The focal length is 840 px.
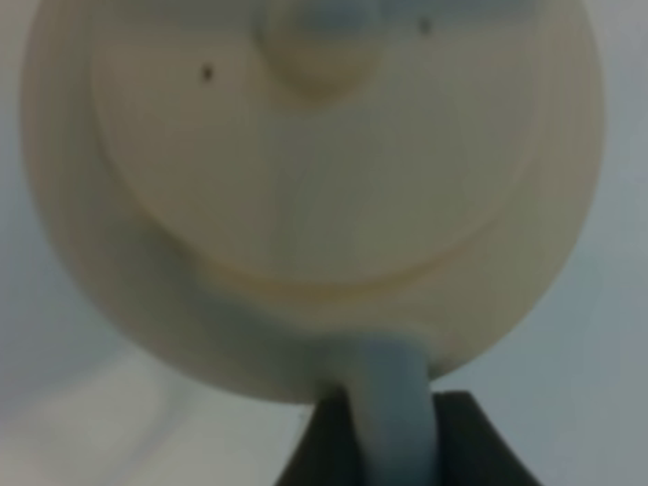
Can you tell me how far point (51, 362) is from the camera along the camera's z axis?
0.757 feet

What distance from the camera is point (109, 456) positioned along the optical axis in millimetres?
261

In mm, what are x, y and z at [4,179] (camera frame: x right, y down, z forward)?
(-75, -15, 202)

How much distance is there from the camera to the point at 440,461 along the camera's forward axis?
0.101 meters

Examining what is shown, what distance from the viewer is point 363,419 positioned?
0.348 feet

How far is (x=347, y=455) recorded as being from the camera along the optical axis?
0.098 meters

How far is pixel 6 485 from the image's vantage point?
9.36 inches

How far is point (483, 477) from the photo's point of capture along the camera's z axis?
92 millimetres

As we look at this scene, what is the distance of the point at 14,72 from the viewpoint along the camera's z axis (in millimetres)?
194

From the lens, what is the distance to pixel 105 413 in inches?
9.92
